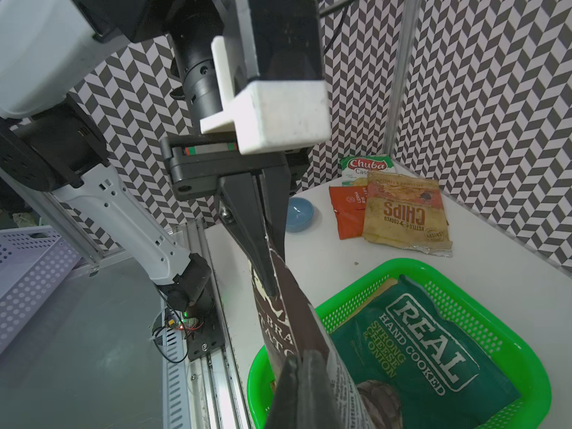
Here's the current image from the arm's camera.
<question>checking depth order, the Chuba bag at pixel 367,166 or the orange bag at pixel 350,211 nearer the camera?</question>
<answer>the orange bag</answer>
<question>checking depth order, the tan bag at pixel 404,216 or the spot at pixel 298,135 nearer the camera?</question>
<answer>the spot at pixel 298,135</answer>
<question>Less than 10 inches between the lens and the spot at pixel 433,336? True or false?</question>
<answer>false</answer>
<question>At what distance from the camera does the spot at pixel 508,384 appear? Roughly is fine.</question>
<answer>31 centimetres</answer>
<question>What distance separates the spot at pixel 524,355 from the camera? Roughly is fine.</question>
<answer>32 centimetres</answer>
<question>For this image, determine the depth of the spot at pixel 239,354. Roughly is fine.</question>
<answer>45 centimetres</answer>
